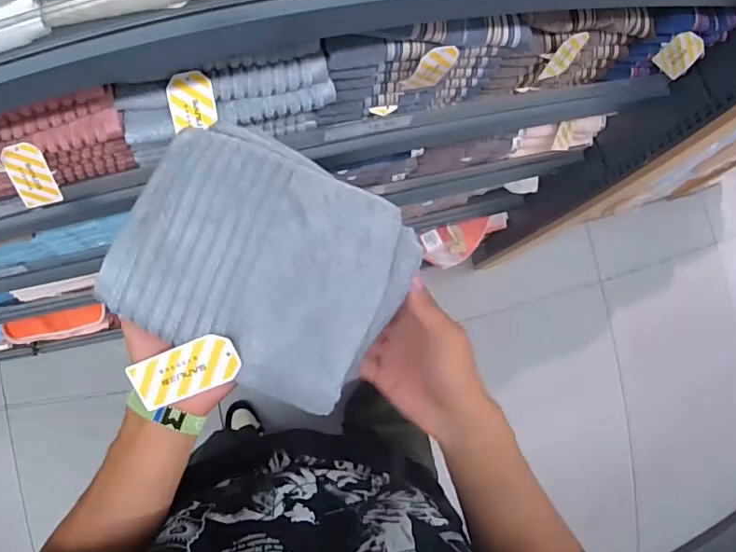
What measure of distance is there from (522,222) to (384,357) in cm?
89.7

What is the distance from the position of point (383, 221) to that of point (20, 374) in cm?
126.5

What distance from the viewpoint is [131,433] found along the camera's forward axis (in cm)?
40.7

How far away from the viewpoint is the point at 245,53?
44.8cm

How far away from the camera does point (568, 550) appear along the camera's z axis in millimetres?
405

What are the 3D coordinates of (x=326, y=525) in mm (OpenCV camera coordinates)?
(-22, 177, 381)

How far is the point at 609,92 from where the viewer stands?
690 millimetres

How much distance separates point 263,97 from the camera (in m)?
0.473

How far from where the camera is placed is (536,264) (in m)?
1.597

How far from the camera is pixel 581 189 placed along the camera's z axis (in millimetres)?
1020

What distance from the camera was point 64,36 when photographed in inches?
12.16

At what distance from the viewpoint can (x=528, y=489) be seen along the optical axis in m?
0.416

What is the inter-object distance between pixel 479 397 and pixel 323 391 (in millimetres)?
122

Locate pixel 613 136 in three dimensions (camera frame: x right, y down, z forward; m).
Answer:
(0.439, -0.227, 0.918)

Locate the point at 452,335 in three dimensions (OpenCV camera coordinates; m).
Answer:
(0.065, 0.045, 0.436)
